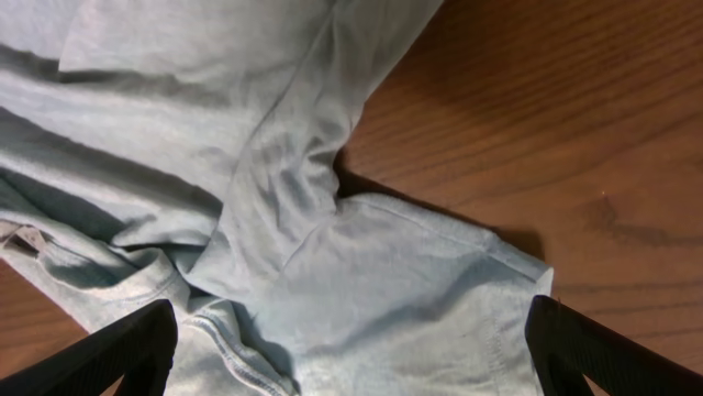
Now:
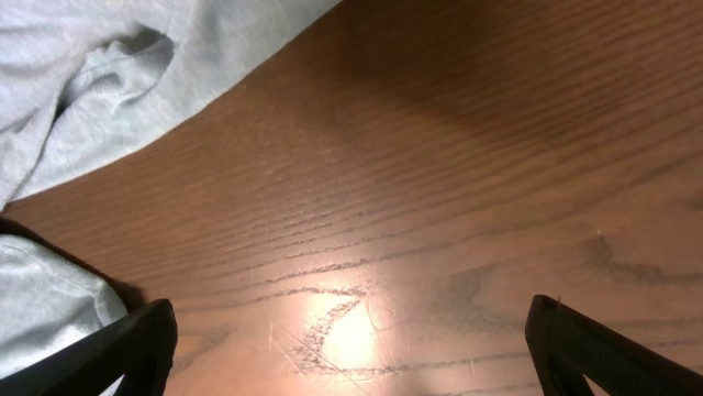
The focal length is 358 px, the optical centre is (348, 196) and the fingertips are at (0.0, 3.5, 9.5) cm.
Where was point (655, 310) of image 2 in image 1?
[657, 272]
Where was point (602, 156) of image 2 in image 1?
[609, 113]
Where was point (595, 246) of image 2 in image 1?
[599, 208]
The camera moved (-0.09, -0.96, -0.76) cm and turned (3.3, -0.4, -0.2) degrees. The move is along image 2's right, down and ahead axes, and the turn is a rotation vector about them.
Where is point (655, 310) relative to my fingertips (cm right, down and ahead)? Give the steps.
Same point in image 1: (657, 272)
Lens distortion: small, but the point shifts too little to triangulate reliably
Depth by eye ≈ 18.7 cm
Right of the camera ≈ 16.3 cm
Down from the camera ≈ 6.0 cm
From the fingertips = (right, down, depth) - fingertips = (16.3, 6.0, 18.7) - (0.0, 3.5, 9.5) = (16.3, 2.5, 9.2) cm
If I closed now, would that point be between the fingertips? no
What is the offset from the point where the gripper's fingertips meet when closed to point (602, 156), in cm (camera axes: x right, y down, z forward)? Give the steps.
Same point in image 1: (609, 113)
Lens distortion: small
Corrected for the turn = (609, 113) rotated by (-3.3, 0.4, 0.2) degrees = (610, 135)
Parallax in y = 135 - 156 = -21 px
Pixels from centre = 135 - 196 = -61 px
Depth = (focal length · move down - pixels from centre · move ahead) / parallax = (358 · (-0.96) - (-61) · (-0.76)) / (-21) = (-343.68 - 46.36) / (-21) = -390.04 / (-21) = 18.6 cm
Right of the camera ≈ 13.4 cm
Down from the camera ≈ -2.1 cm
From the fingertips = (right, down, depth) - fingertips = (13.4, -2.1, 18.6) - (0.0, 3.5, 9.5) = (13.4, -5.6, 9.1) cm
If I closed now, would that point be between the fingertips? no
